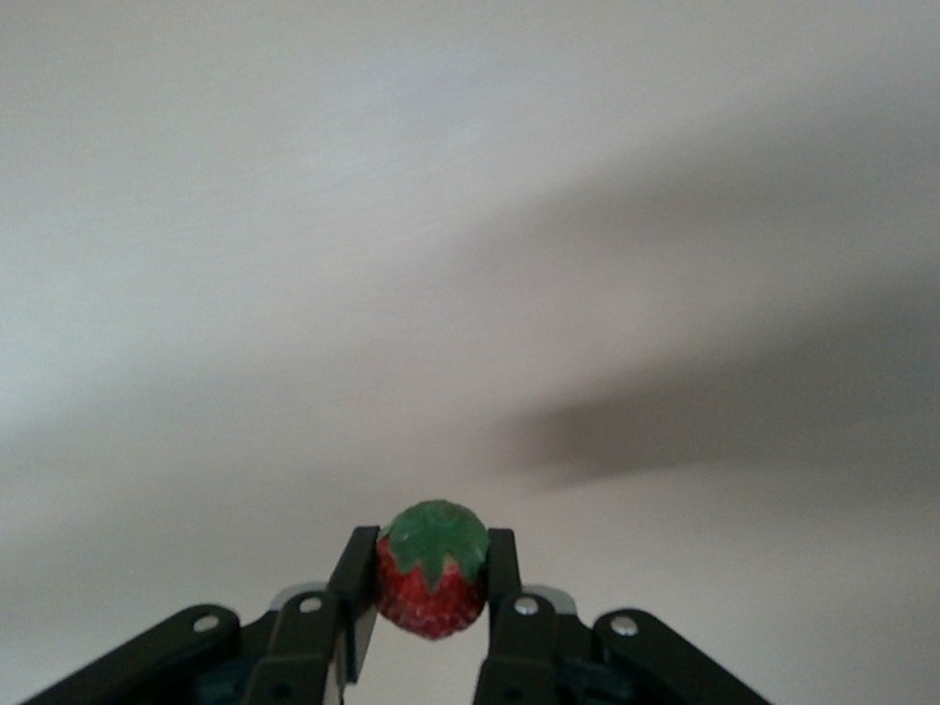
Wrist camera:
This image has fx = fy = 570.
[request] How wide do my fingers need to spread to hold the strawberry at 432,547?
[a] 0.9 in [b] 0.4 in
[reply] a
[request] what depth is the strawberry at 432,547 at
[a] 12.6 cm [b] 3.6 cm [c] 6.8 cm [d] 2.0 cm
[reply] a
